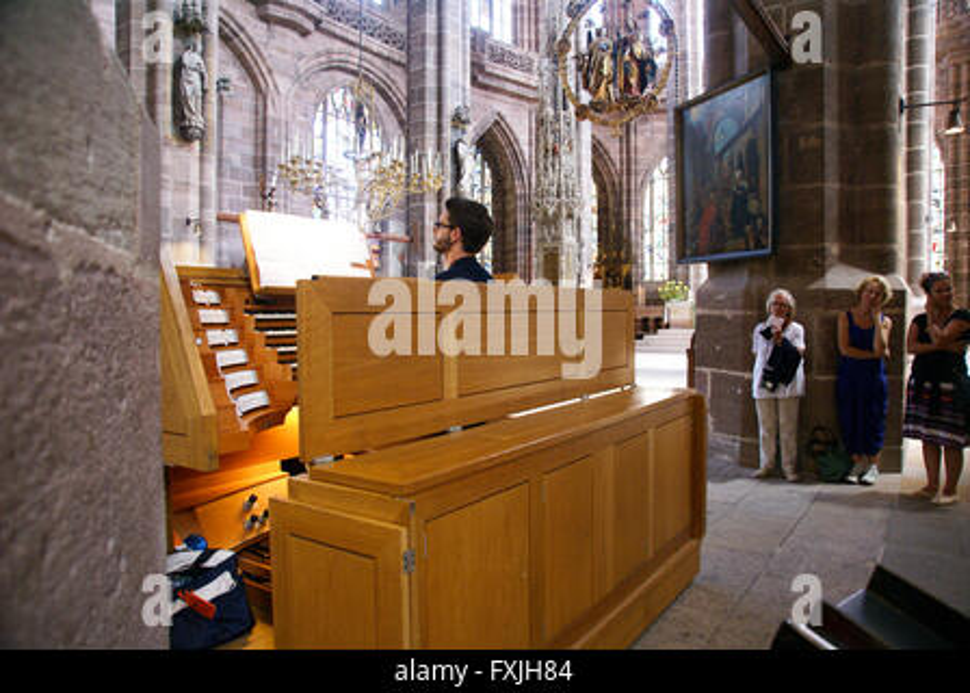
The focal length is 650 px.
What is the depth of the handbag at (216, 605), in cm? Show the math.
Opposite edges: (210, 548), (210, 649)
Physical size ≈ 31.6 cm
Size in pixels = 649 - 548 = 101 px
Depth = focal length * physical size / size in pixels = 650 * 31.6 / 101 = 203.4 cm
